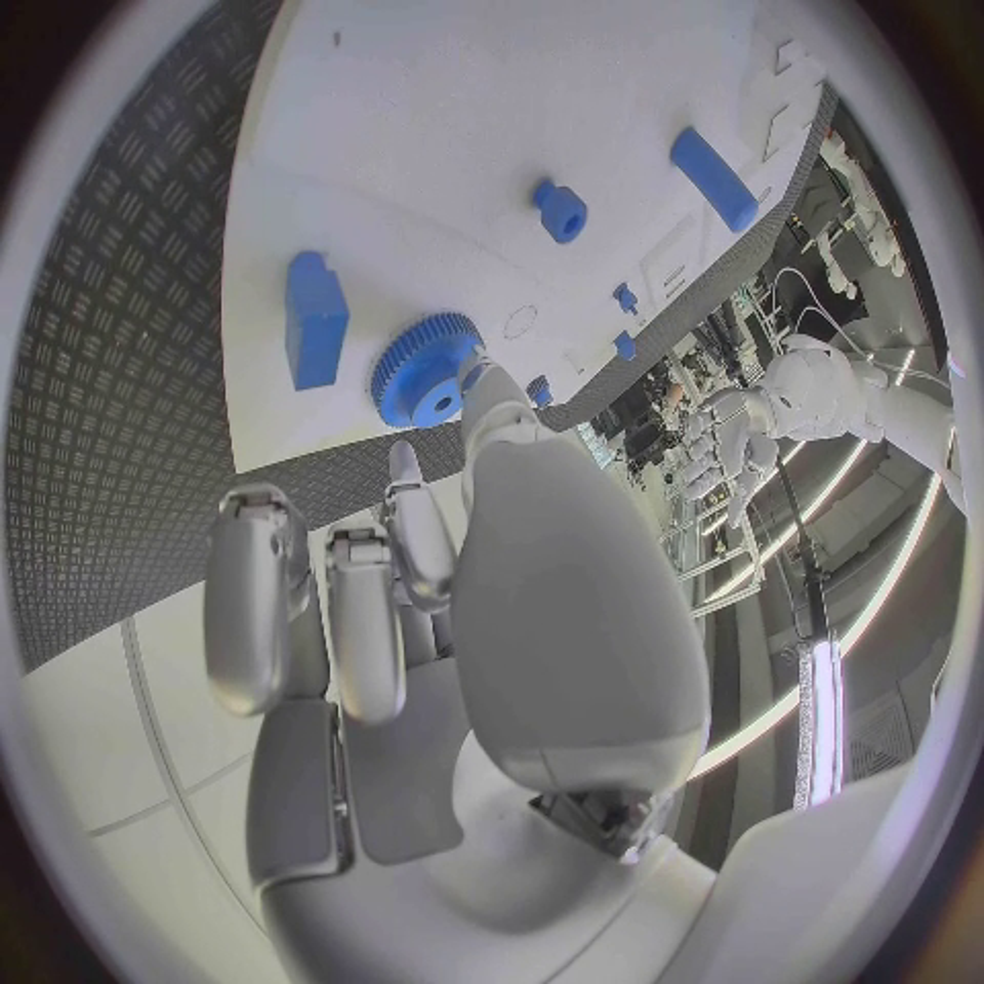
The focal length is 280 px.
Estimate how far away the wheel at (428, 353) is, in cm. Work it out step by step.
Physical size ≈ 5.3 cm
Opposite edges: (403, 428), (443, 312)
Size in the image = √((443 - 403)² + (428 - 312)²) = 123 px
Depth = focal length × physical size / size in the image = 280 × 5.3 / 123 = 12.1 cm
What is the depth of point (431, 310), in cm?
10.8
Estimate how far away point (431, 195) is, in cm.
6.4
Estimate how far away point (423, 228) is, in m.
0.073
